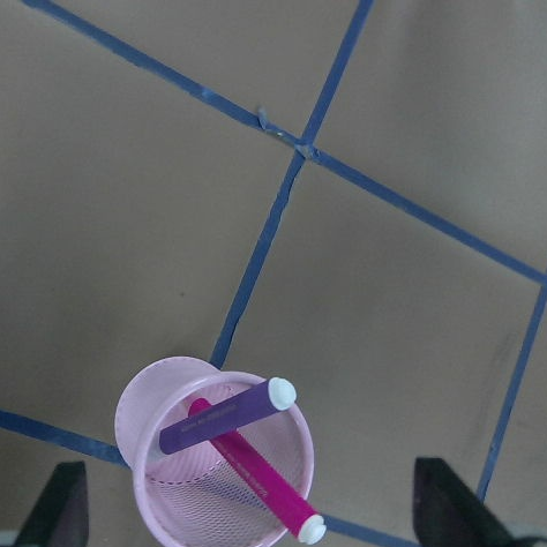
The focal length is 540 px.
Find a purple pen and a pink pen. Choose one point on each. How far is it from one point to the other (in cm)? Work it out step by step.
Purple pen: pixel (272, 397), depth ≈ 24.4 cm
Pink pen: pixel (306, 524), depth ≈ 24.5 cm
Offset across the image ≈ 6.1 cm
Depth offset = 24.5 - 24.4 = 0.1 cm
Total distance = √(offset across the image² + depth offset²) = √(6.1² + 0.1²) = 6.1 cm
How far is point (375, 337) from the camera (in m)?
0.393
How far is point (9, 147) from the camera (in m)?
0.321
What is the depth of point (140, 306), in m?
0.342
